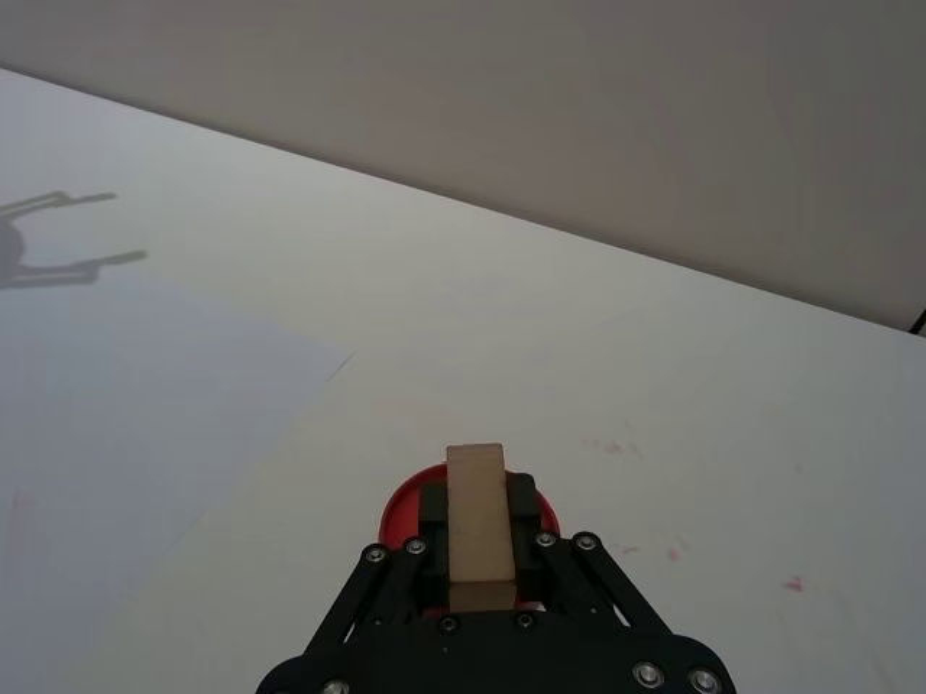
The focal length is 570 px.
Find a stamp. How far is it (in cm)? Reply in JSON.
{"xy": [478, 527], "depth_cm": 15.1}
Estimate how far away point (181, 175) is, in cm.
41.0
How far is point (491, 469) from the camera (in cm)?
16.3
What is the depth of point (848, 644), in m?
0.194
